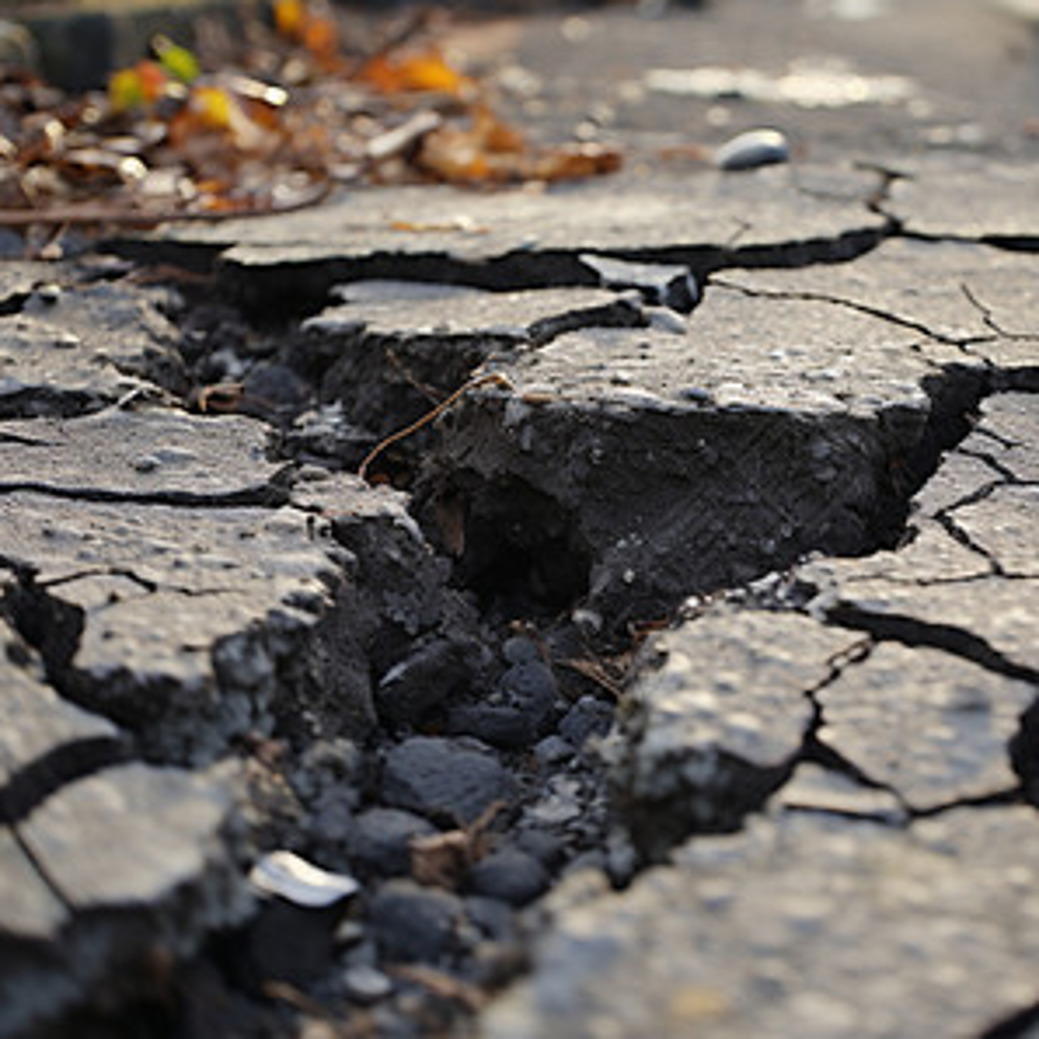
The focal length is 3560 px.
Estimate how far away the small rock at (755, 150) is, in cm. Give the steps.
Edge pixels: (712, 158), (789, 142)
Real span ≈ 3.8 cm
Span in pixels = √((789 - 712)² + (158 - 142)²) = 79 px
Depth = focal length × real span / span in pixels = 3560 × 3.8 / 79 = 171.2 cm
